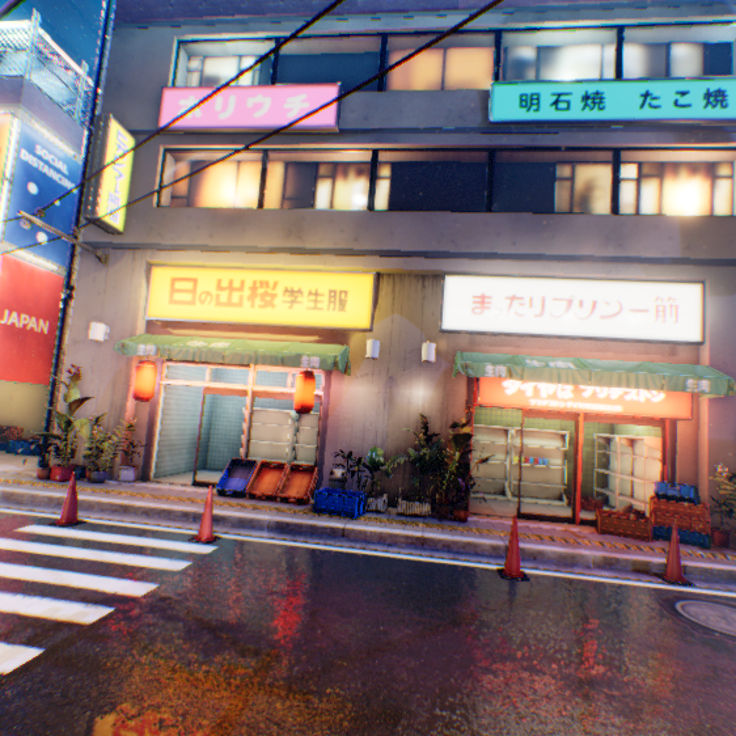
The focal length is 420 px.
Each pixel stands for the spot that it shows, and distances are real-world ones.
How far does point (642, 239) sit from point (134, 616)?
1096 centimetres

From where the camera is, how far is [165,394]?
10922 millimetres

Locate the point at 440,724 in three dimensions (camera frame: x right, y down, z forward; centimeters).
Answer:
(52, 253, 286)

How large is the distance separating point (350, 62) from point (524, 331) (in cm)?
846

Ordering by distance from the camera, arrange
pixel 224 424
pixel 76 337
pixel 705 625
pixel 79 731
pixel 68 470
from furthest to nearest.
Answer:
1. pixel 224 424
2. pixel 76 337
3. pixel 68 470
4. pixel 705 625
5. pixel 79 731

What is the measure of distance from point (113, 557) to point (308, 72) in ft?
39.4

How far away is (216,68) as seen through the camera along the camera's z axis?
1179 centimetres

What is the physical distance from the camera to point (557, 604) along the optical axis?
5063mm

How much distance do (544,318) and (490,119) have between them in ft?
15.6

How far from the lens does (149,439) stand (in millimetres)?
10257

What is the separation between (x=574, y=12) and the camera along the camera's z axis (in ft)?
32.7

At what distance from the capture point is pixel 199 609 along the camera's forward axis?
4.32 metres

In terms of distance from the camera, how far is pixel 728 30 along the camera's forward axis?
975cm

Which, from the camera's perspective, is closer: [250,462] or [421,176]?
[250,462]

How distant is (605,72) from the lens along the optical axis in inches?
406

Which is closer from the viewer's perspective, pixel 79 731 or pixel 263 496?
pixel 79 731

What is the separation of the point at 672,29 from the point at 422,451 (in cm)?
1120

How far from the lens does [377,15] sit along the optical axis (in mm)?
10637

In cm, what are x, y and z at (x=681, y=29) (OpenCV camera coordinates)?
(718, -771, 974)

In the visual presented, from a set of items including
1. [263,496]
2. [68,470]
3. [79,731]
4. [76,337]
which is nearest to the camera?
[79,731]

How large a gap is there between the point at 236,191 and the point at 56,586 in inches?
379

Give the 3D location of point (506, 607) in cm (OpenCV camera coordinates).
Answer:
(166, 288, 488)

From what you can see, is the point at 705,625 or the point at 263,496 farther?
the point at 263,496
